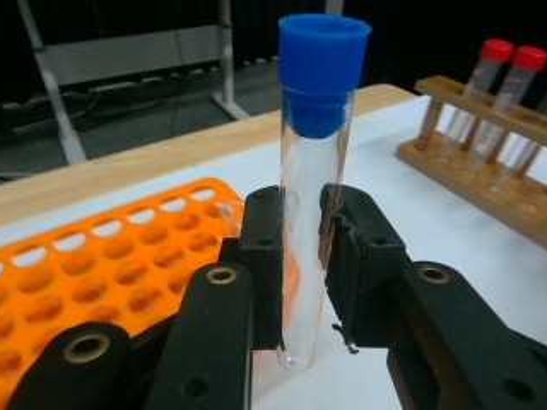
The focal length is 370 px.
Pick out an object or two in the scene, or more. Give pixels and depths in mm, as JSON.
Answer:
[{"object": "orange tube rack", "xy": [36, 282], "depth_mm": 204}, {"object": "blue-capped test tube", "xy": [315, 197], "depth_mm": 71}]

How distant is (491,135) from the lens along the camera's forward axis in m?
0.33

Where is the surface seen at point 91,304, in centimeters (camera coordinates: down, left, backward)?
(5.2, 9.4, -19.0)

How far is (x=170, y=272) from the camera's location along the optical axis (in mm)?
209

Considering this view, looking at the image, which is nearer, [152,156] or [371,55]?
[152,156]

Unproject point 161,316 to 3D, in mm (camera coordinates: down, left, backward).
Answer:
(57, 57, -187)

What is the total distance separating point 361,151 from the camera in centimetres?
41.4

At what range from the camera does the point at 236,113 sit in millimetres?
1786

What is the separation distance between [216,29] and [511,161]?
5.085 ft

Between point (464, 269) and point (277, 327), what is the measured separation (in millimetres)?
250

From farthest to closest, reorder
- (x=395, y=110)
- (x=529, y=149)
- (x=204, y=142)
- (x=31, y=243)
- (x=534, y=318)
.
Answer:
1. (x=395, y=110)
2. (x=204, y=142)
3. (x=529, y=149)
4. (x=534, y=318)
5. (x=31, y=243)

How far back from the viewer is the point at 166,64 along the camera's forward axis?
1646 mm

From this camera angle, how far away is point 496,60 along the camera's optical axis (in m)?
0.30

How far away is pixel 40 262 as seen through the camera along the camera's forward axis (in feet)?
0.69

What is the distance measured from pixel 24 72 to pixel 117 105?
0.43 m

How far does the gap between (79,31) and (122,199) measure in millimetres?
1652

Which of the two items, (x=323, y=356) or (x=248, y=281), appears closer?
(x=248, y=281)

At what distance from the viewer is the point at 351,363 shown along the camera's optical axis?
0.22 meters
